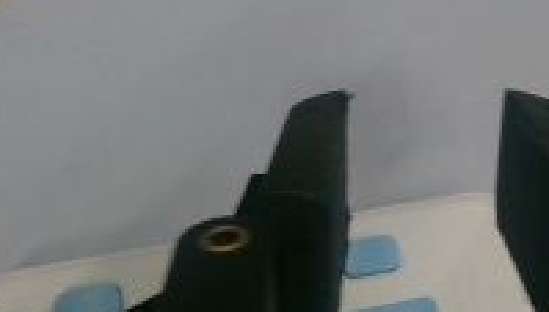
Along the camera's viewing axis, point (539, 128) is 8 centimetres out.
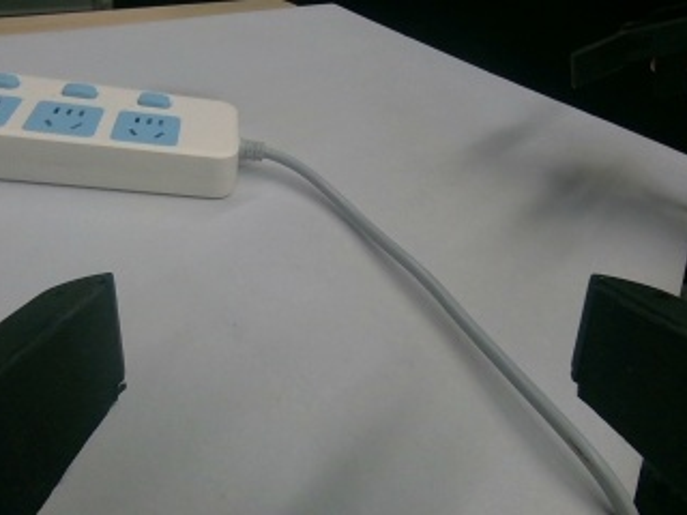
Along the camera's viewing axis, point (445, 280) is 27 centimetres out.
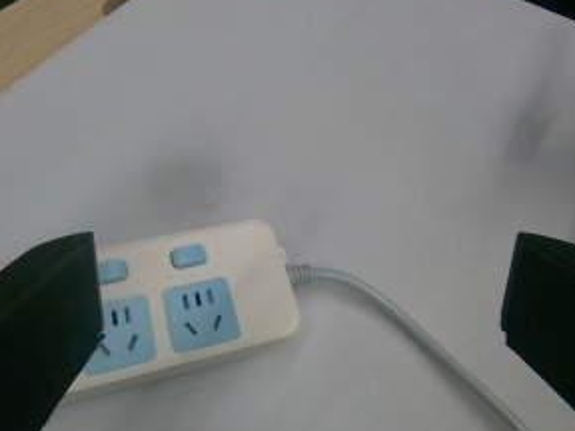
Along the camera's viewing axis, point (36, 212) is 26 centimetres out.
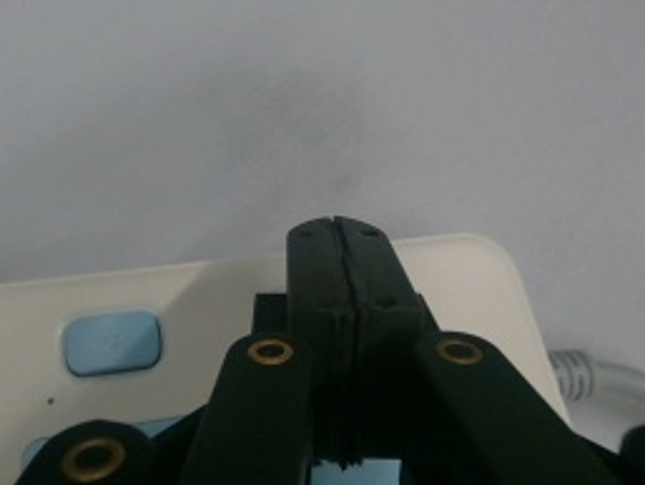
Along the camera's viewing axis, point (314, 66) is 18 centimetres out.
